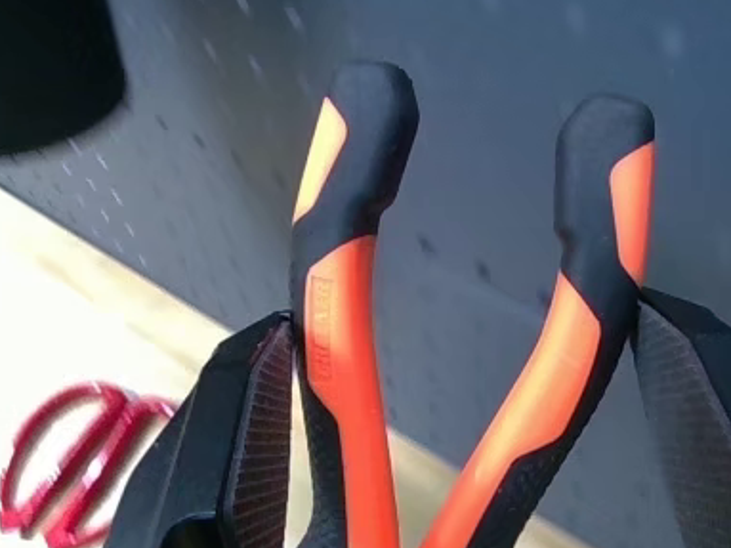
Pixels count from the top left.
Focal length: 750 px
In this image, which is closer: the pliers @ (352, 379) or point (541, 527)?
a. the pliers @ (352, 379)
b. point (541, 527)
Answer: a
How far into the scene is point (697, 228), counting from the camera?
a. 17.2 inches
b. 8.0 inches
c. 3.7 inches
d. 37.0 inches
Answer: b
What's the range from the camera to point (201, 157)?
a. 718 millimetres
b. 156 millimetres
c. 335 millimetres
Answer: c
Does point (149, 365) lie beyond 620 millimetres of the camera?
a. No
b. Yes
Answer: a
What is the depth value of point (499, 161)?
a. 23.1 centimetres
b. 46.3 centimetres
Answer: a
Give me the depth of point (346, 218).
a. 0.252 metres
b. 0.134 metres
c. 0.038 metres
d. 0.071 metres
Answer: b
